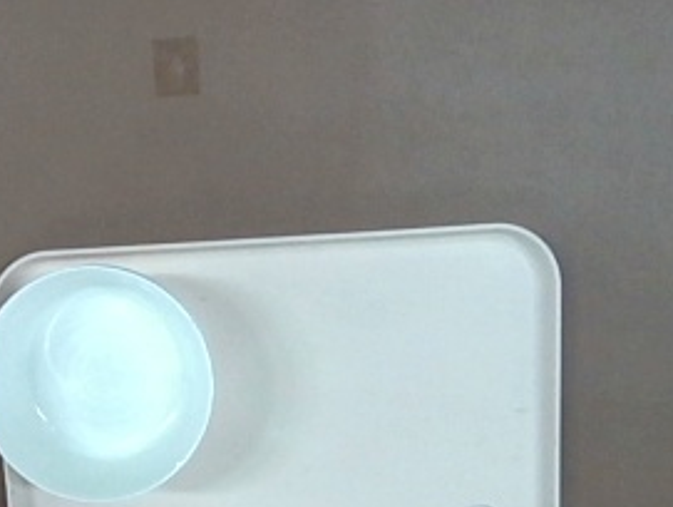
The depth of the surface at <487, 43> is 21.2 in.
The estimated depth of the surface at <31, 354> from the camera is 19.2 in.
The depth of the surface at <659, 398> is 21.9 in.
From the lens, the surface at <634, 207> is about 21.7 in away.
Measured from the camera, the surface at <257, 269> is 20.7 in away.
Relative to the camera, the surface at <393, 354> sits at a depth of 21.1 in.
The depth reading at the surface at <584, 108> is 21.5 in.
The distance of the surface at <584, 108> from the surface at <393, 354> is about 6.4 in.
